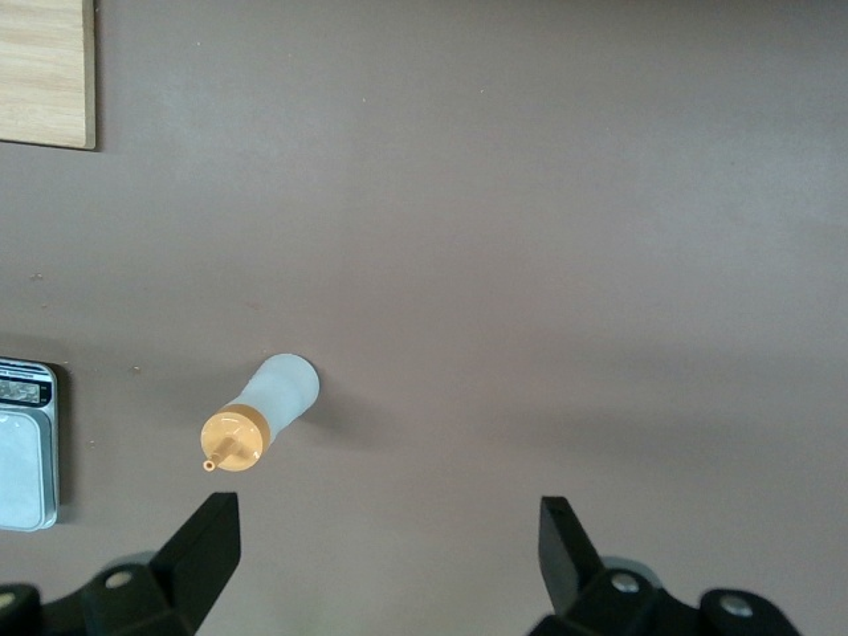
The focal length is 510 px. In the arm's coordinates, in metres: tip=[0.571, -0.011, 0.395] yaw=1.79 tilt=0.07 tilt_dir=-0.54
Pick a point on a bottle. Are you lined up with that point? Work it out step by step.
Bottle: pixel (236, 436)
Where the gripper would land: (431, 314)
Offset right in the image ≈ -0.154 m
Offset up in the image ≈ -0.074 m
Image right, in the arm's axes = (cos(yaw), sin(yaw)) = (cos(1.79), sin(1.79)) = (-0.217, 0.976)
Image up, in the arm's axes = (-sin(yaw), cos(yaw)) = (-0.976, -0.217)
Move = offset right × image right + offset up × image up = -0.154 × (-0.217, 0.976) + (-0.074) × (-0.976, -0.217) = (0.106, -0.134) m
Target = tip + move = (0.571, -0.011) + (0.106, -0.134) = (0.677, -0.145) m
Distance to move = √(0.106² + (-0.134)²) = 0.171 m
Lined up (within 0.02 m)? 0.171 ≥ 0.02, so no
